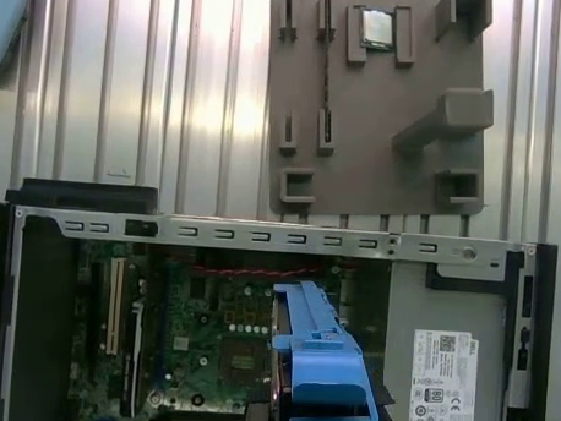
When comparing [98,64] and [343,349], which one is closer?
[343,349]

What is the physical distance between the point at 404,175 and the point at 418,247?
0.590 ft

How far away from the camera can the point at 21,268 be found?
29.9cm

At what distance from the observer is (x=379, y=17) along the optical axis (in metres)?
0.464

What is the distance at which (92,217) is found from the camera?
292 mm

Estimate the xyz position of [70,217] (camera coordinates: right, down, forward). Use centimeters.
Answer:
(-12.6, 0.4, 29.2)

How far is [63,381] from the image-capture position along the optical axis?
0.426 meters

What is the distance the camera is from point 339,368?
0.118 metres

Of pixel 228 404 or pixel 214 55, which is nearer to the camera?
pixel 228 404

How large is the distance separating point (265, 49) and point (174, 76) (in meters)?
0.092

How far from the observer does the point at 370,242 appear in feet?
0.982

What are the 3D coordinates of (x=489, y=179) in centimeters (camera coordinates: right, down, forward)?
(20.7, -3.1, 47.8)

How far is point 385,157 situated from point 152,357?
10.97 inches

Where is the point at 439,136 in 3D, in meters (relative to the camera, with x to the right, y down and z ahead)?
(0.122, -0.057, 0.373)

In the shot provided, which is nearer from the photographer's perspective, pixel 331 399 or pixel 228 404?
pixel 331 399

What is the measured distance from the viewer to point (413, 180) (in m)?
0.468

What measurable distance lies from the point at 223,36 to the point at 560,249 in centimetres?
39.4

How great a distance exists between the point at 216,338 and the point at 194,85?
24.3cm

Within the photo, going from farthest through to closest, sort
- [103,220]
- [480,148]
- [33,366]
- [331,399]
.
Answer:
[480,148]
[33,366]
[103,220]
[331,399]

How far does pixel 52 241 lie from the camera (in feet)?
1.194

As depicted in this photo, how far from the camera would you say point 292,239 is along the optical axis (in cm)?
29.6

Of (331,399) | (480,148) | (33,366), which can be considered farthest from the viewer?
(480,148)

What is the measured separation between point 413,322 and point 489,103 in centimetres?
15.7
